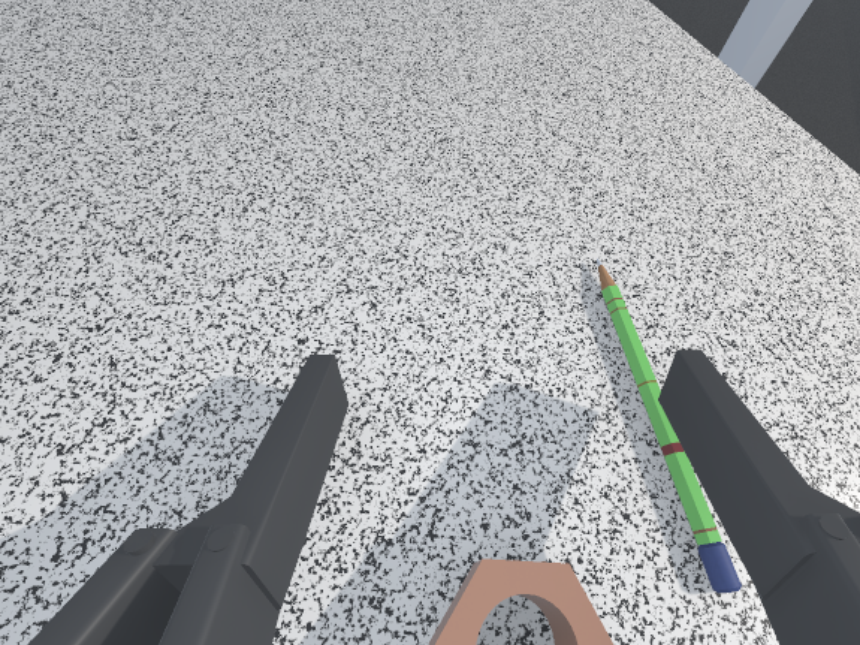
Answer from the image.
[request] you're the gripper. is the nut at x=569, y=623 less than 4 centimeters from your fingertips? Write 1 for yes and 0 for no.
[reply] 0
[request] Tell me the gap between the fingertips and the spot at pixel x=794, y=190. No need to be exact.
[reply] around 23 centimeters
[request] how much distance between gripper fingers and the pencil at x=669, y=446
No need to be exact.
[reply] around 6 centimeters
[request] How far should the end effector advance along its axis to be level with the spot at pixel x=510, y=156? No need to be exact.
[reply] around 14 centimeters
